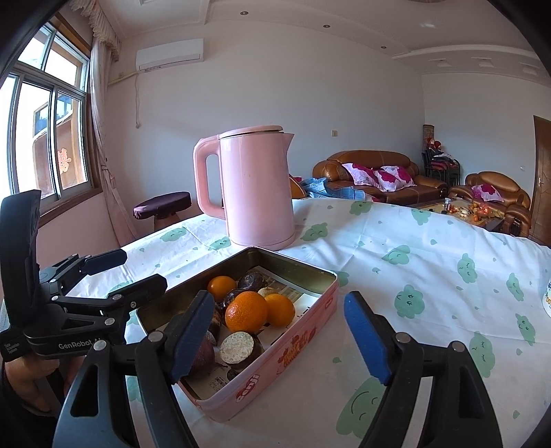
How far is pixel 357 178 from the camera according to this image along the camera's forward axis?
7.391ft

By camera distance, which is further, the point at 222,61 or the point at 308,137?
the point at 308,137

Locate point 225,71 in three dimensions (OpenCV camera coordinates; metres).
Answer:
(-0.613, -1.945, 1.859)

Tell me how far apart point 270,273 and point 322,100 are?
2898mm

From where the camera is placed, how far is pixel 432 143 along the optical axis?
115.40 inches

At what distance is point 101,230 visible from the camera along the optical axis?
1507mm

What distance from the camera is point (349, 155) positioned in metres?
2.60

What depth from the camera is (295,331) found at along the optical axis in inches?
6.87

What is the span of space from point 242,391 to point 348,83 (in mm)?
3487

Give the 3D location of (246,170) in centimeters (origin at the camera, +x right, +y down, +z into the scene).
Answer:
(-5.3, -11.5, 34.6)

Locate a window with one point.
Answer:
(48, 131)

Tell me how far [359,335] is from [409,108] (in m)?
4.55

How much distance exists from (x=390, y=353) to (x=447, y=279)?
0.30m

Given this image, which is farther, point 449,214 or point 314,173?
point 314,173

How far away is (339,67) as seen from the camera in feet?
7.41

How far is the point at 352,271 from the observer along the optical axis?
313 millimetres

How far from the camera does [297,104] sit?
7.598 feet

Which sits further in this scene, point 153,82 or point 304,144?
point 304,144
